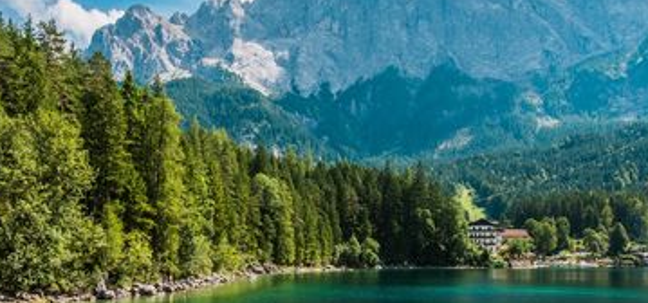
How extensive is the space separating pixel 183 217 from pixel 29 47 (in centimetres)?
2463

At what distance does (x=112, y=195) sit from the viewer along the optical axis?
221 feet

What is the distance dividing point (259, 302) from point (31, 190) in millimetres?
21706

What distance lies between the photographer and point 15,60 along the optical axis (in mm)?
62469

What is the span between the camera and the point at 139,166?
70.5 meters

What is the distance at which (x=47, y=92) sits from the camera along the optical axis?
62.9m

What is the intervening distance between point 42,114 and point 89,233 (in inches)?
423

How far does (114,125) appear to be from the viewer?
66343 millimetres

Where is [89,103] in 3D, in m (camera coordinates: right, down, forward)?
(-23.05, -4.65, 67.83)

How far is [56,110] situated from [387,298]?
37305 mm

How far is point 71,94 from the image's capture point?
224ft

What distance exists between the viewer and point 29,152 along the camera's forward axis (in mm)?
53257

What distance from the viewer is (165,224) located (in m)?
72.6

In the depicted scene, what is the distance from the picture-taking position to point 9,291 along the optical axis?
5169cm

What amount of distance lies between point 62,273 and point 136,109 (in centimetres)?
2078

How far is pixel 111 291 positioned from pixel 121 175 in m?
11.3

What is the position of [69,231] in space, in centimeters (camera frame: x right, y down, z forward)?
(-2074, 654, 5559)

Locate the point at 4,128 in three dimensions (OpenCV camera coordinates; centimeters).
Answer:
(-2481, -174, 5310)
